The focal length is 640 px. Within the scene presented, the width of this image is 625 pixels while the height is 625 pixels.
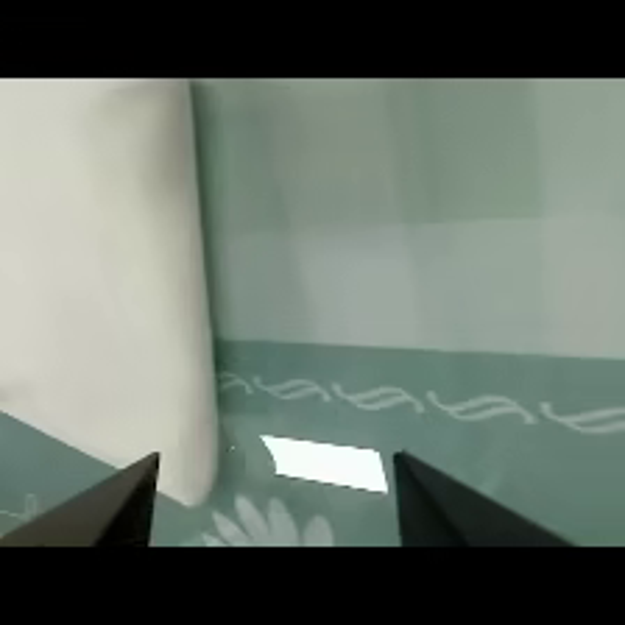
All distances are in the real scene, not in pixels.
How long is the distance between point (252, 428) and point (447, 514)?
0.401 ft

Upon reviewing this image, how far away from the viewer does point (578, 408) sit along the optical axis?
18.5 centimetres

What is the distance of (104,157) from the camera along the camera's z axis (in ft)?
0.77

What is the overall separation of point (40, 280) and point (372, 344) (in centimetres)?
15.5

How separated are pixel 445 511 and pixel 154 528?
0.22m

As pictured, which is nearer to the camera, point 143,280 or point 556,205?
point 556,205

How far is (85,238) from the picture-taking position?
10.13 inches

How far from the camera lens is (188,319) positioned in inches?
9.72

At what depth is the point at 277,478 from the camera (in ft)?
0.88

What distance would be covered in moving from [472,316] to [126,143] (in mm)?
132

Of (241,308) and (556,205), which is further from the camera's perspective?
(241,308)

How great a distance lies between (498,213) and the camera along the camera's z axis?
17.6 centimetres

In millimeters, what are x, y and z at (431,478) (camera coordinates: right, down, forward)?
(43, 35, 173)

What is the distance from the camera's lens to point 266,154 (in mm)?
208

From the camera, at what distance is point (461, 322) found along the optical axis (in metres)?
0.19

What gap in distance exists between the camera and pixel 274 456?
26.4cm

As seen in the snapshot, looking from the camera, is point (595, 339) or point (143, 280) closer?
point (595, 339)

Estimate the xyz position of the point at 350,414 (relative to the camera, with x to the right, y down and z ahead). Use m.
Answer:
(0.029, 0.024, 0.233)

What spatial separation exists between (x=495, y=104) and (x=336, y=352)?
0.310 ft

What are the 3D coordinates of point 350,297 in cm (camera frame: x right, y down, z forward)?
(2.6, -1.7, 21.3)
